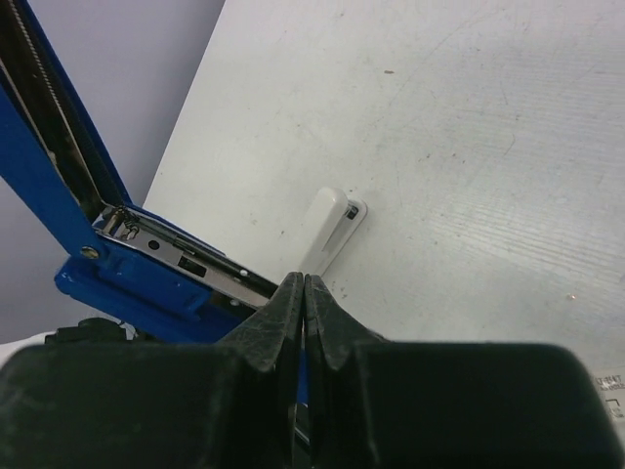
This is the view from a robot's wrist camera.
Could you estimate how far point column 267, row 235 is from the camera? 46.1cm
camera to point column 402, row 80 longer than camera to point column 522, row 316? Reply YES or NO. YES
From point column 106, row 217, how far is point column 426, row 282? 25.8cm
